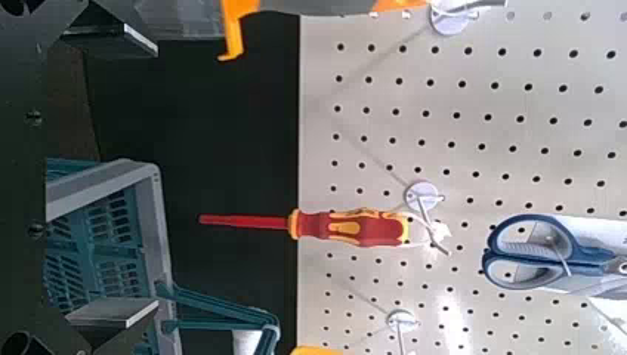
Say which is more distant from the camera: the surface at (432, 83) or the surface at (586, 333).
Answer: My answer is the surface at (586, 333).
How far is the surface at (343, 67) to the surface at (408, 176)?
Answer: Roughly 129 millimeters in a straight line.
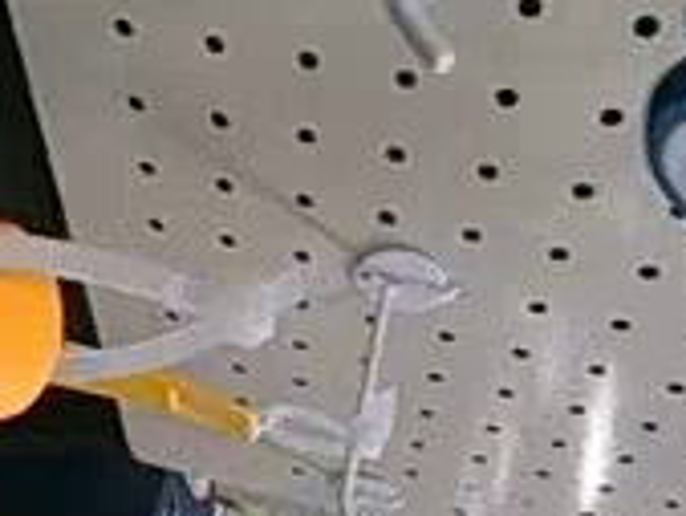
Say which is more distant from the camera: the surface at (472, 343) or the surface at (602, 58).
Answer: My answer is the surface at (472, 343).
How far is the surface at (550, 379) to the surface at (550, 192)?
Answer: Roughly 98 millimeters in a straight line.
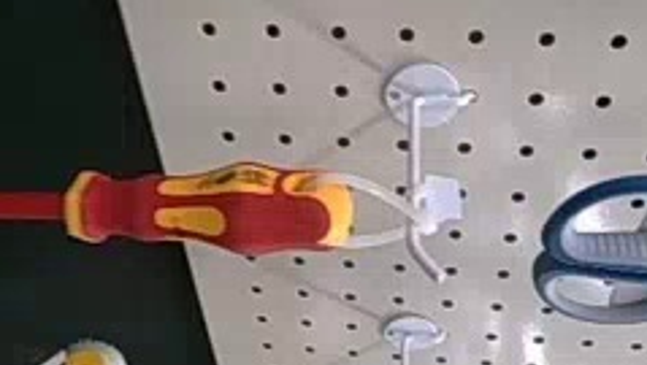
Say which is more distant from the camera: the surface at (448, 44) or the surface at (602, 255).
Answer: My answer is the surface at (448, 44).
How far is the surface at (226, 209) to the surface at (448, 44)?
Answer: Roughly 117 millimeters in a straight line.
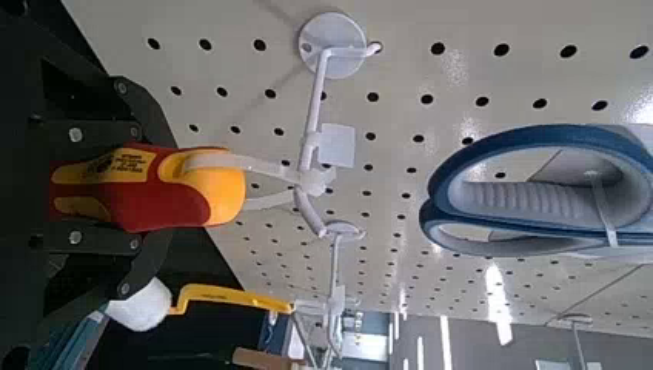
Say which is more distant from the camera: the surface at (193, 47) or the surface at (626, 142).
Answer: My answer is the surface at (193, 47).
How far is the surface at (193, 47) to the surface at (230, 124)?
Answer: Roughly 51 millimeters in a straight line.
